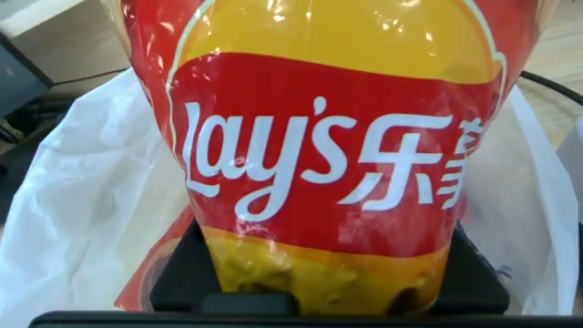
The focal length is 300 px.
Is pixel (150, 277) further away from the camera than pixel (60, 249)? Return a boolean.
False
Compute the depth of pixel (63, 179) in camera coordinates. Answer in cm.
Roughly 16.4 cm.
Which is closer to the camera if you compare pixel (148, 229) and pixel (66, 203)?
Pixel (66, 203) is closer.
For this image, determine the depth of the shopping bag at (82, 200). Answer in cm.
The shopping bag at (82, 200) sits about 17.6 cm away.
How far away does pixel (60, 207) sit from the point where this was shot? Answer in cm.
Approximately 16.3 cm.
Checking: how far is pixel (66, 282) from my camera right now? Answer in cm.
Looks like 16.2 cm.
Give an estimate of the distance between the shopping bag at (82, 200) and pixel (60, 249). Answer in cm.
Approximately 2.9 cm.
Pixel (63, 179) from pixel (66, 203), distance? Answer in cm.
1.4 cm or so.
